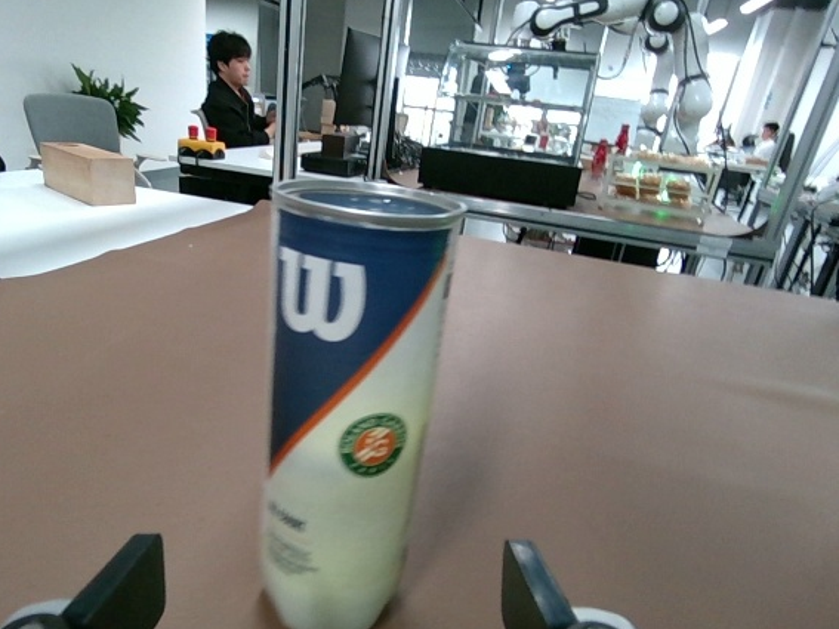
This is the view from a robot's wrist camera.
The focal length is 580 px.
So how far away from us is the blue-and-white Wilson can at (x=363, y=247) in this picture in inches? 7.8 inches.
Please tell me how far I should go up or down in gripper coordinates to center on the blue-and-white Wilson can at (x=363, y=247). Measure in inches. 3.8 inches up.
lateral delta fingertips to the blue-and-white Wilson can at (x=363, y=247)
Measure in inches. 0.3 inches right.
